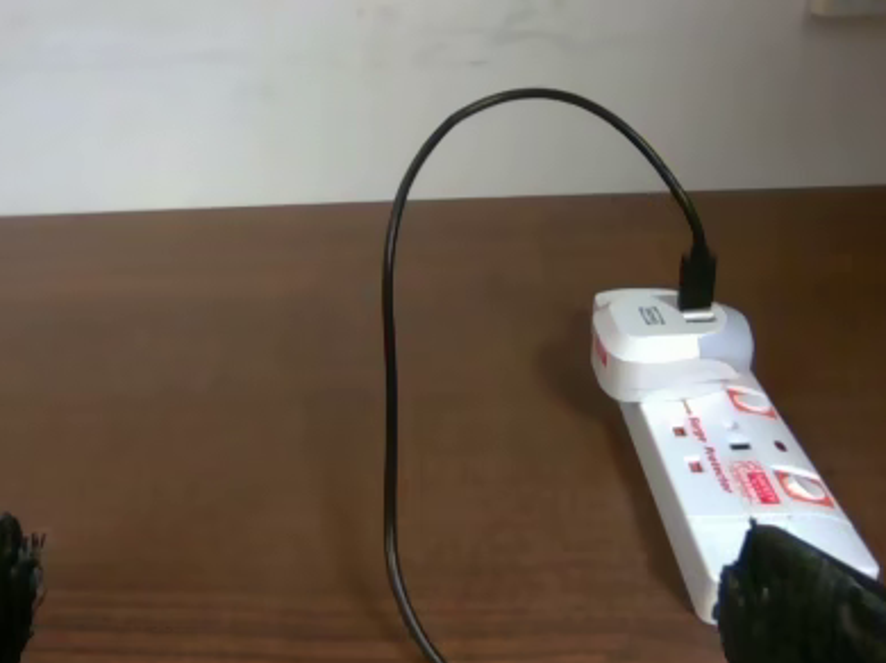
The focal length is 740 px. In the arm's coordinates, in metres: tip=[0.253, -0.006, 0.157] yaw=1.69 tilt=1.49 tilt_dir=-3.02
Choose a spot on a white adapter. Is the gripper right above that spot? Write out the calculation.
White adapter: at (657, 334)
Where the gripper would land: below the image
Error right in the image: about 0.123 m
Error up in the image: about 0.233 m
Image right, in the arm's axes = (cos(yaw), sin(yaw)) = (cos(1.69), sin(1.69)) = (-0.119, 0.993)
Image up, in the arm's axes = (-sin(yaw), cos(yaw)) = (-0.993, -0.119)
Move = error right * image right + error up * image up = 0.123 * (-0.119, 0.993) + 0.233 * (-0.993, -0.119) = (-0.246, 0.094) m
New position = tip + move = (0.253, -0.006) + (-0.246, 0.094) = (0.007, 0.088) m
Distance to move = sqrt((-0.246)^2 + 0.094^2) = 0.263 m
Lined up (within 0.02 m)? 0.263 >= 0.02, so no
